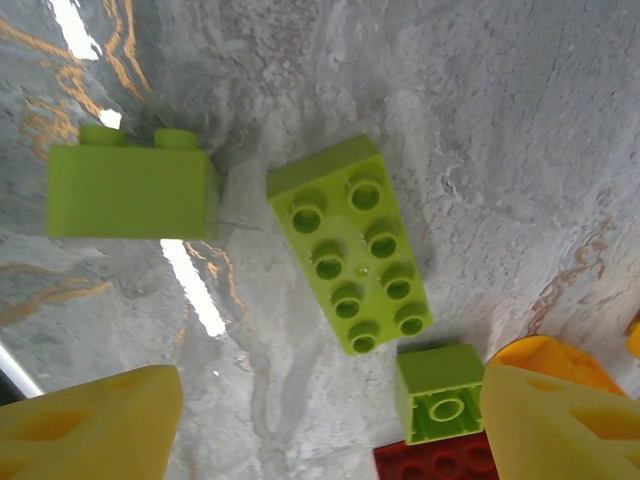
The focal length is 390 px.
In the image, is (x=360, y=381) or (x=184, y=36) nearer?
(x=184, y=36)

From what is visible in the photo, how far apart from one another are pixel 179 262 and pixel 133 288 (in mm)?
19

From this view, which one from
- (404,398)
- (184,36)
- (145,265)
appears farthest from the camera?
(404,398)

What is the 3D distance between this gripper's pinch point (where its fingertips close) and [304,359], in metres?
0.066

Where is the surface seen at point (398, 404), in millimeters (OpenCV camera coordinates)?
(31, 69, 165)

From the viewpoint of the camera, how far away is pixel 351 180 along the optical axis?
9.9 cm

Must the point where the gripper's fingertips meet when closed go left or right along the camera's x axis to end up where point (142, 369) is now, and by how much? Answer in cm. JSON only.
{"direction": "left", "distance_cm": 4.1}

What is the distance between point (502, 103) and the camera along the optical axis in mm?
115

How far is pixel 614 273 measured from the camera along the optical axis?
0.509 ft

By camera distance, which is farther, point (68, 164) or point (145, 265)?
point (145, 265)

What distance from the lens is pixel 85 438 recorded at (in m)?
0.060

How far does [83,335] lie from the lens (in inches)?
5.41

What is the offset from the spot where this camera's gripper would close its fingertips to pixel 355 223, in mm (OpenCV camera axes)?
(7, -40, 13)

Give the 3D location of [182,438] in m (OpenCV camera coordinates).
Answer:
(-0.063, 0.088, 0.172)

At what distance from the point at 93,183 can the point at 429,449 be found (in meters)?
0.184

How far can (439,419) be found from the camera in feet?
0.494

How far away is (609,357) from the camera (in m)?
0.182

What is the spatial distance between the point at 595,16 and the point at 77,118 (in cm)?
14.2

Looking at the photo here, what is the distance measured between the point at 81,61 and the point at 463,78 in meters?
0.100

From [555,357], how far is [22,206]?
198 mm

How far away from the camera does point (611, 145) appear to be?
0.415 feet

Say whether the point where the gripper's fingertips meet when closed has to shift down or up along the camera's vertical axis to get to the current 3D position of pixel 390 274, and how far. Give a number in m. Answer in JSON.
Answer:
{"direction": "up", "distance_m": 0.025}

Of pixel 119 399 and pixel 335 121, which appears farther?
pixel 335 121

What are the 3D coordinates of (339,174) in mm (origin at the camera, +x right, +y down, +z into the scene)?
(4, -17, 99)

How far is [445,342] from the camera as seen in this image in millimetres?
162

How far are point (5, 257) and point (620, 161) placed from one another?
20.0 cm

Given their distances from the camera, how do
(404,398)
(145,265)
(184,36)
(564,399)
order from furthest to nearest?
(404,398), (145,265), (184,36), (564,399)
